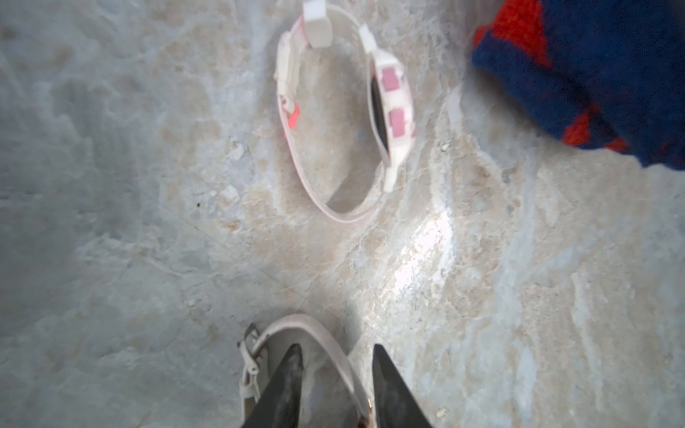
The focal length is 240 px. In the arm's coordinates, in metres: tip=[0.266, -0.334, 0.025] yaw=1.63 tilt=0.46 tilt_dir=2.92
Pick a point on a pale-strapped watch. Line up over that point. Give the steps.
Pale-strapped watch: pixel (330, 347)
Where the gripper would land: (335, 343)
Gap right in the picture ~ -0.002 m
Gap up in the picture ~ -0.001 m
Picture right, in the arm's axes = (cos(yaw), sin(yaw)) = (cos(1.63), sin(1.63)) = (-0.059, 0.998)
Picture up, in the arm's axes = (-sin(yaw), cos(yaw)) = (-0.998, -0.059)
Move = gap right * picture right + gap up * picture up = -0.002 * (-0.059, 0.998) + (-0.001) * (-0.998, -0.059) = (0.001, -0.002) m
Target = tip + move = (0.266, -0.334) + (0.001, -0.002) = (0.267, -0.336) m
Length of the move = sqrt(0.001**2 + (-0.002)**2) = 0.002 m
Lined up already (within 0.02 m)? 0.002 < 0.02, so yes
